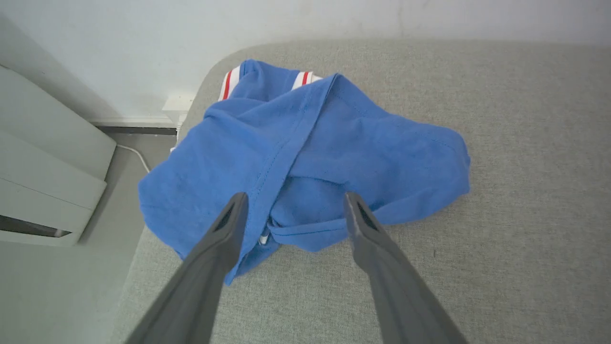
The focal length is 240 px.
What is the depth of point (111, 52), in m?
0.495
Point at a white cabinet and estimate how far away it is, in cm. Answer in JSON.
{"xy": [47, 181], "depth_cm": 55.9}
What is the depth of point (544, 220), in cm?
16.4
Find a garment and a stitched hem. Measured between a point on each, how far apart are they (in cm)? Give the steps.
Garment: pixel (310, 143), depth ≈ 18.9 cm
Stitched hem: pixel (281, 153), depth ≈ 16.7 cm
Difference in the image plane ≈ 2.3 cm
Depth difference = 18.9 - 16.7 = 2.2 cm
Total distance = √(difference in the image plane² + depth difference²) = √(2.3² + 2.2²) = 3.2 cm
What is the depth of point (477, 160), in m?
0.195
